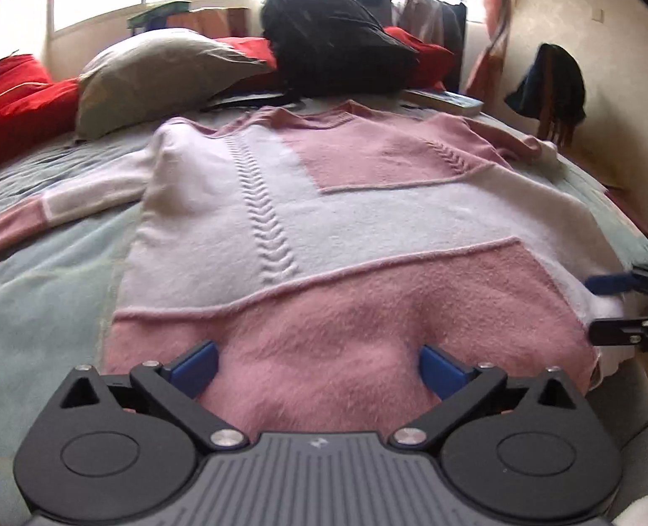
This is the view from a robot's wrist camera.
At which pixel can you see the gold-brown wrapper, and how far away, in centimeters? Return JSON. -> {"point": null, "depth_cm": null}
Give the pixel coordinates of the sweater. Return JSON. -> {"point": [343, 224]}
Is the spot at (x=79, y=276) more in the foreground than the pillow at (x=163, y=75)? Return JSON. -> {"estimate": true}
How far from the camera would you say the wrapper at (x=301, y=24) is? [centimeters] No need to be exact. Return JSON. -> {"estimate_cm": null}
